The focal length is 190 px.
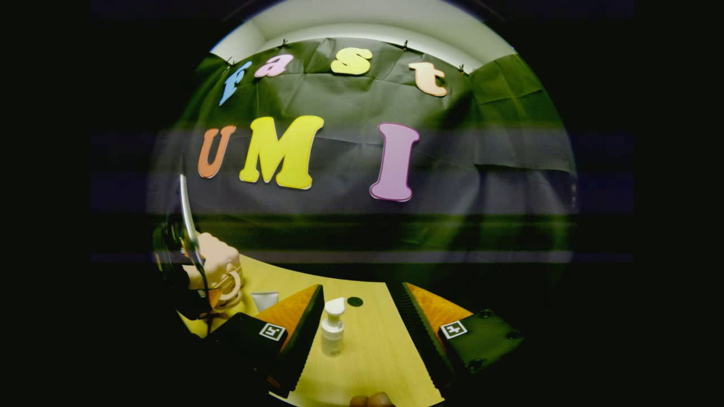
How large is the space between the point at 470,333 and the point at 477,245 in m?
0.924

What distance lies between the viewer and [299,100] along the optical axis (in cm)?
61.8

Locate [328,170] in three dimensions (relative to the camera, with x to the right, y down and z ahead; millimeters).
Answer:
(-100, -204, 645)

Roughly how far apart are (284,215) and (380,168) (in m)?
0.419

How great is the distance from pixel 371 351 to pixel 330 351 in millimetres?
118

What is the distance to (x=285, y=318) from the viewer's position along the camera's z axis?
8.8 cm

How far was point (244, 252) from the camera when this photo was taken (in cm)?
74.4

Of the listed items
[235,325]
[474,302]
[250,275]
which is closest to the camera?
[235,325]

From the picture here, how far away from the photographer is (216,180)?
713mm

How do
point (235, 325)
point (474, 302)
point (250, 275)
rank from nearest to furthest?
point (235, 325), point (250, 275), point (474, 302)

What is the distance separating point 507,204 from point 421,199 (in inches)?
20.27

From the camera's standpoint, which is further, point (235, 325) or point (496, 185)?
point (496, 185)

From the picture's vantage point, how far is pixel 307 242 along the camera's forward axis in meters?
0.725

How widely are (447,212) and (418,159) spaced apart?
293mm

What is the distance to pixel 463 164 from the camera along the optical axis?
0.734 meters

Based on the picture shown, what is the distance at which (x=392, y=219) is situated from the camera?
2.332 ft

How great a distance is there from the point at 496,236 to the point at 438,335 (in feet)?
3.191

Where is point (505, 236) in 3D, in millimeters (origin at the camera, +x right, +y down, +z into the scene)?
(784, 96, 748)

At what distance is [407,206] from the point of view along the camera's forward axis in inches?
27.77

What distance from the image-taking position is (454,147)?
2.330ft

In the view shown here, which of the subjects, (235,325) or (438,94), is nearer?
(235,325)

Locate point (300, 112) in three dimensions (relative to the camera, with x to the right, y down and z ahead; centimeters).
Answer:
(-23.4, -50.6, 62.3)
